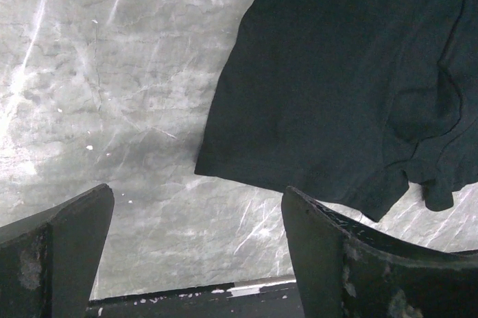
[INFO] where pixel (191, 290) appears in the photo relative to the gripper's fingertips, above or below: Below.
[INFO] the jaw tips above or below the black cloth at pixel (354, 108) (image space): Below.
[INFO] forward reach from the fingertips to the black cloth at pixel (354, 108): 8.6 cm.
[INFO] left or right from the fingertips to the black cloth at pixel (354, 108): Right.
